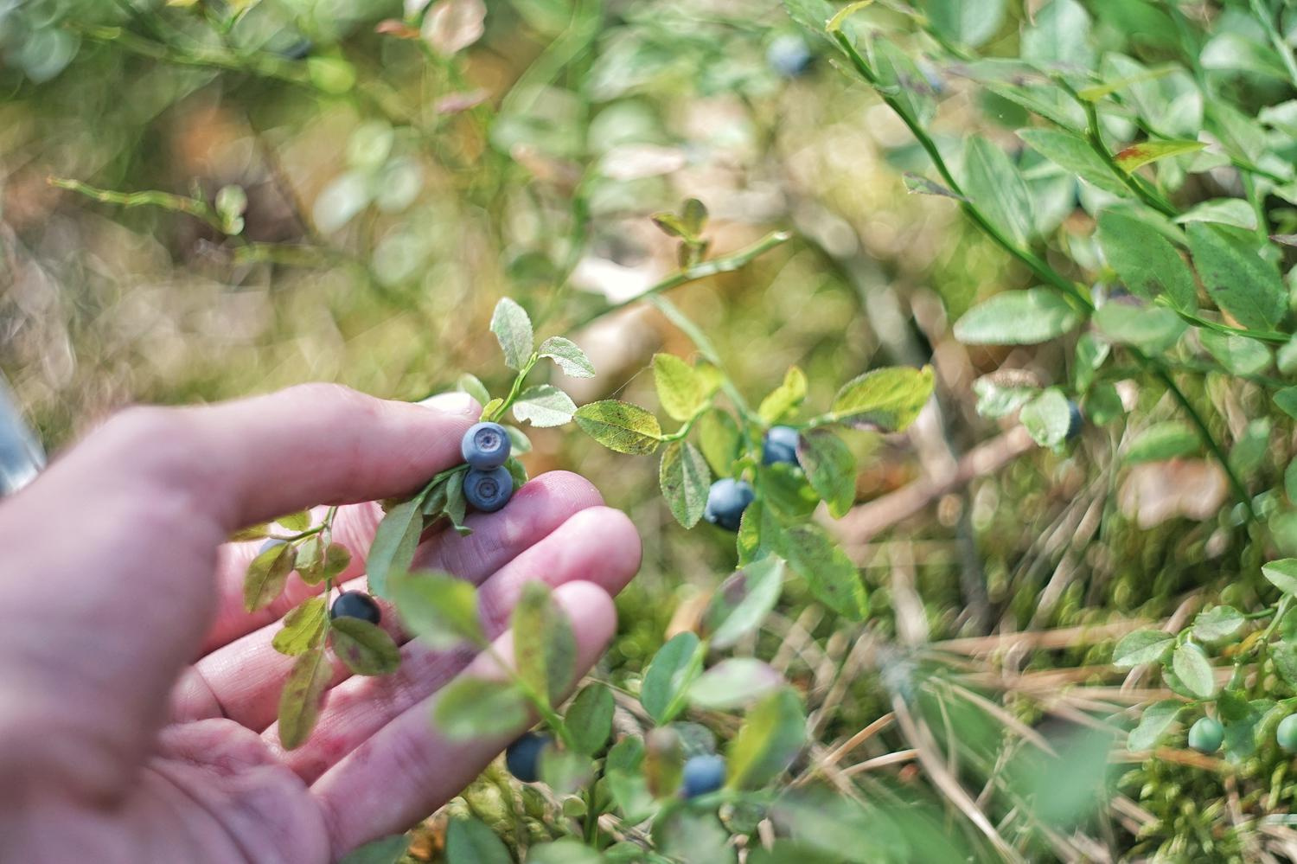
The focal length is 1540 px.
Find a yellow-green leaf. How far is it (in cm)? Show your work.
Location: (303, 697)
Edges: (287, 749), (319, 648)
Size in pixels = √((319 - 287)² + (749 - 648)²) = 106 px
True size ≈ 1.6 cm
Depth = focal length · true size / size in pixels = 1540 · 1.6 / 106 = 23.2 cm
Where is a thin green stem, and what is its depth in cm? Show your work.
Location: (1039, 264)
Edges: (833, 34), (1253, 521)
Size in pixels = √((1253 - 833)² + (521 - 34)²) = 643 px
True size ≈ 10.7 cm
Depth = focal length · true size / size in pixels = 1540 · 10.7 / 643 = 25.6 cm
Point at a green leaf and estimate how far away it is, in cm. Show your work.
Location: (1017, 319)
Edges: (955, 327), (1078, 311)
Size in pixels = √((1078 - 955)² + (327 - 311)²) = 124 px
True size ≈ 2.1 cm
Depth = focal length · true size / size in pixels = 1540 · 2.1 / 124 = 26.1 cm
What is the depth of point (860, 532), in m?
0.34
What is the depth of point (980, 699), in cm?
29.3
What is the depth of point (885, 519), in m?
0.34
